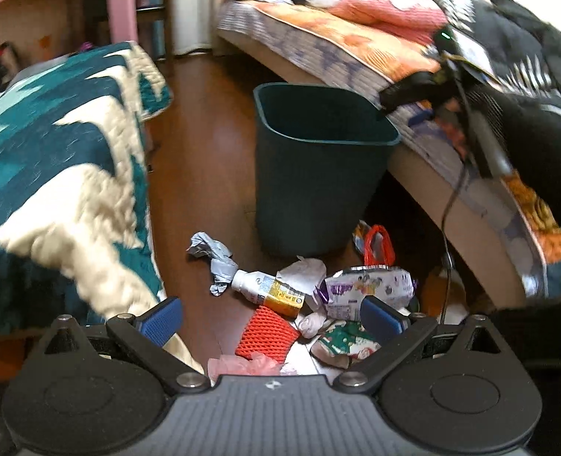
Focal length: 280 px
- How far away from the viewer does the spot at pixel (65, 99) sit?
- about 22.0 cm
- Judging by depth only, is the spot at pixel (78, 289) nearer to the viewer than the bin at (312, 178)? True or false?
- true
- the spot at pixel (125, 73) further than 19 cm from cam
True or false?
- true
- the spot at pixel (169, 278) further from lens than the spot at pixel (236, 110)
True or false?
- false
- What's the camera's distance to the spot at pixel (235, 301)?
- about 49.3 cm
- Estimate, in the real 3D scene, the distance from the spot at pixel (235, 301) to the bin at (312, 178).
- about 26.1 cm
